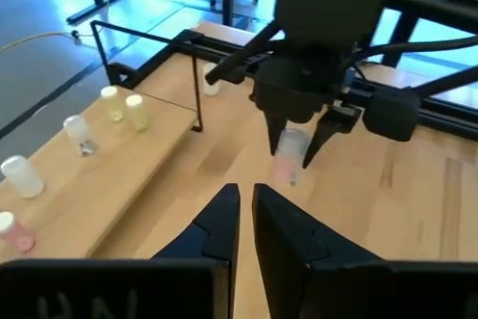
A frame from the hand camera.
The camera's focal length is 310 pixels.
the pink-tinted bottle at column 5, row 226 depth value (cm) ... 35
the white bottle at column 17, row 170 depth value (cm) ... 42
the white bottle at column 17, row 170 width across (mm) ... 33
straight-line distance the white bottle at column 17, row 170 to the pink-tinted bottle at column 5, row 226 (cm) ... 9
